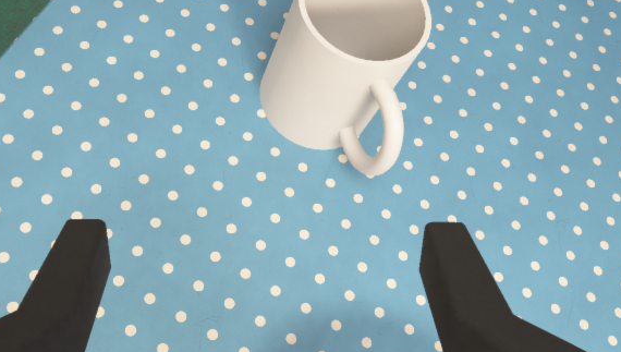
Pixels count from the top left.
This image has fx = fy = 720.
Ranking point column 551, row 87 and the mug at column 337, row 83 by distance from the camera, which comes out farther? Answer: Point column 551, row 87 is the more distant one.
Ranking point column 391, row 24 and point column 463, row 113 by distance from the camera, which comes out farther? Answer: Point column 463, row 113 is the more distant one.
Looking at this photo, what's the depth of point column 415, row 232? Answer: Around 42.1 cm.
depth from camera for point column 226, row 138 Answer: I'd estimate 41.3 cm.
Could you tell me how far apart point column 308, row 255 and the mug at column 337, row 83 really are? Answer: They're about 9.8 cm apart.
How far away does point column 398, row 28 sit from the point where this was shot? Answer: The camera is 39.7 cm from point column 398, row 28.
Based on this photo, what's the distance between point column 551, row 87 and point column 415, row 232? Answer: I get 15.6 cm.
